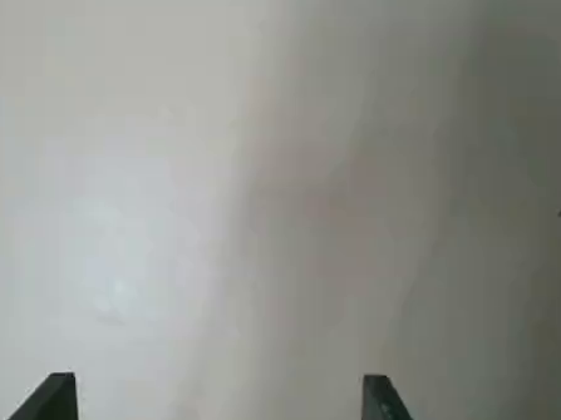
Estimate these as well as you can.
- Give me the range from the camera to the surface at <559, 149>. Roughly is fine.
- About 38 centimetres.
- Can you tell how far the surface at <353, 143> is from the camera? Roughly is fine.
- The depth is 37 centimetres.
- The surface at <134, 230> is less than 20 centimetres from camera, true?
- Nope.
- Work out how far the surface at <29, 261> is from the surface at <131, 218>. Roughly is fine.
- Around 9 centimetres.
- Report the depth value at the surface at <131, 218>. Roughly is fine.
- The camera is 37 centimetres from the surface at <131, 218>.
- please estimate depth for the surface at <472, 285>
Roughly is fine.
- It's roughly 39 centimetres from the lens.
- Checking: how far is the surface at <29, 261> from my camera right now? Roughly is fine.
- Estimated at 37 centimetres.
